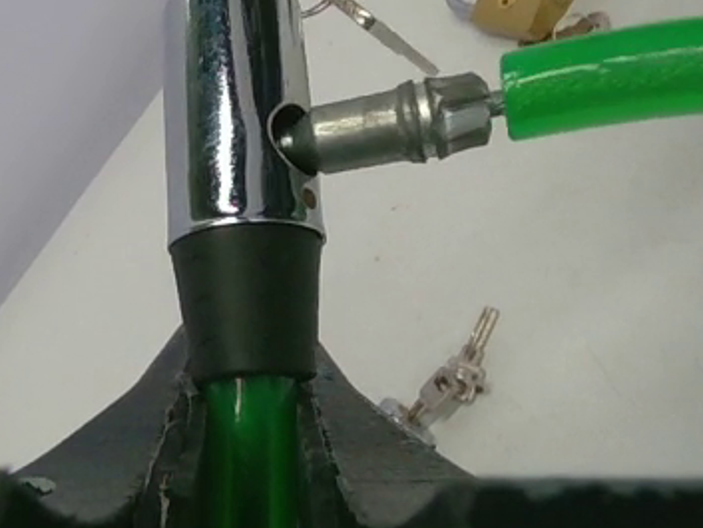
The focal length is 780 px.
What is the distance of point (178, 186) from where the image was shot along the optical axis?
106 mm

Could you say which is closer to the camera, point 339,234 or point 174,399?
point 174,399

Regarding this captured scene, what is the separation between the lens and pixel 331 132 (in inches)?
4.17

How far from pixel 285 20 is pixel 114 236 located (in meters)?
0.48

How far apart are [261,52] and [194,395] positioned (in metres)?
0.05

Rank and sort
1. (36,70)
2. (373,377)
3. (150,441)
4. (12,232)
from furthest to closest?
(12,232) > (36,70) > (373,377) > (150,441)

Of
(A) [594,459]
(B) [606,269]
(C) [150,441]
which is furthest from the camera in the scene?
(B) [606,269]

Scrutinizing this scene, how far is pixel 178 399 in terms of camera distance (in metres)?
0.10

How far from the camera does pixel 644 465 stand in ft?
0.89

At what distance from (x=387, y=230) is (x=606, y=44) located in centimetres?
28.8

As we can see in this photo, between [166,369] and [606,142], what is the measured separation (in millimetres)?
261

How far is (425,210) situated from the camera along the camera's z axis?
0.38m

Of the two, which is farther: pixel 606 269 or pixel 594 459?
pixel 606 269

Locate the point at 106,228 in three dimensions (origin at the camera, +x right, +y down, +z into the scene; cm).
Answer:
(-18.5, -2.7, 57.4)

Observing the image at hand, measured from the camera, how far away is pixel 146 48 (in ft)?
2.01

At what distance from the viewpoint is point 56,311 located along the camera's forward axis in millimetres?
573

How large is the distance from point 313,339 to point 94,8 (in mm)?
546

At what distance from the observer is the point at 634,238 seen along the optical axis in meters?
0.30

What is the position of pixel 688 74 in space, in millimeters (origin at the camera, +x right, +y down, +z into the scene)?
(40, -23, 98)

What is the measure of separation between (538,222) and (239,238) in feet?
0.82

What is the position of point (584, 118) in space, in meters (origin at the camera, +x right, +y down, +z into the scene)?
(0.029, -0.019, 0.104)

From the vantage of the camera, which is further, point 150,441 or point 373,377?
point 373,377

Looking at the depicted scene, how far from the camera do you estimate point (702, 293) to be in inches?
11.08
